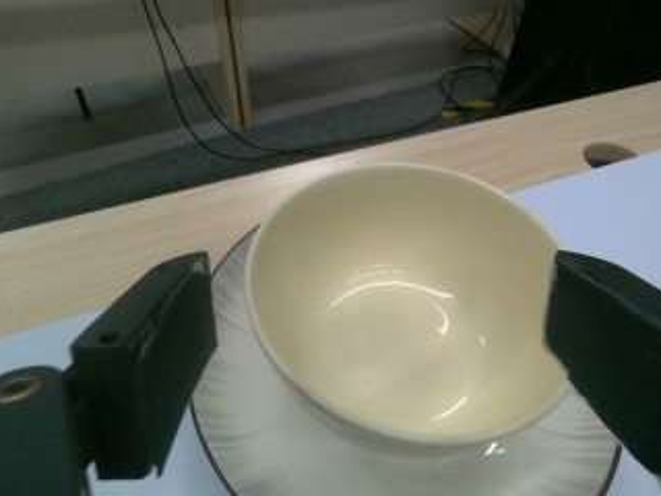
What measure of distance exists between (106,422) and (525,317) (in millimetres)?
162

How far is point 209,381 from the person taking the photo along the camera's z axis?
0.183 m

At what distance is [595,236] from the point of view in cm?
26.5

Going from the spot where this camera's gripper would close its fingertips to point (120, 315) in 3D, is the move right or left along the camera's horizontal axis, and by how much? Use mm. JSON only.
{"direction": "left", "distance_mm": 44}

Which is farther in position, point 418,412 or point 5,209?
point 5,209

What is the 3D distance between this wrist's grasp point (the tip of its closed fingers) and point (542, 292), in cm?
9.3

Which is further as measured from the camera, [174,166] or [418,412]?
[174,166]

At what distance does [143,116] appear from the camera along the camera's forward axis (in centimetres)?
140.0

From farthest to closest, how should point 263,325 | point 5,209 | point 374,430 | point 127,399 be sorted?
point 5,209
point 263,325
point 374,430
point 127,399

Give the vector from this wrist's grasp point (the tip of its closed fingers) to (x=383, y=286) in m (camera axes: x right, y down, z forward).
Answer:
(0.016, 0.012, 0.118)

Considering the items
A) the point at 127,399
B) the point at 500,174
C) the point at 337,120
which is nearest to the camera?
the point at 127,399

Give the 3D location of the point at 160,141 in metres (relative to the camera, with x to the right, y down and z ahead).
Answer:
(-0.505, -0.315, 1.330)

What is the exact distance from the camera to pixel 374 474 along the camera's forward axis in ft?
0.579

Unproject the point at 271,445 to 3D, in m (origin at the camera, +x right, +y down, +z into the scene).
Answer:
(-0.024, 0.079, 0.180)

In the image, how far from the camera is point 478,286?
20.6 centimetres

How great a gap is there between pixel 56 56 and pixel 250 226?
1044 millimetres

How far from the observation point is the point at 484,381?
200 mm

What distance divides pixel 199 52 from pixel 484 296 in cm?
117.9

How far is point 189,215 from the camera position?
0.304m

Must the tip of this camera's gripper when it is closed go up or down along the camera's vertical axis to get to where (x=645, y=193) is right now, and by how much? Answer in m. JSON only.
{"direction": "up", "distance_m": 0.043}

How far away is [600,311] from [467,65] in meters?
1.773

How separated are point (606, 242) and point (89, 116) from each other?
4.943 ft

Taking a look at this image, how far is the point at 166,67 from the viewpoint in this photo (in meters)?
1.151

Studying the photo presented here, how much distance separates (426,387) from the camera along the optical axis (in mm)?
200

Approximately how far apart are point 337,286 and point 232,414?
0.257 ft

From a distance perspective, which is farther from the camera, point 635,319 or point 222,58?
point 222,58

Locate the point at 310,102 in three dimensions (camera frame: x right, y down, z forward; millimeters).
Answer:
(-63, -471, 1450)
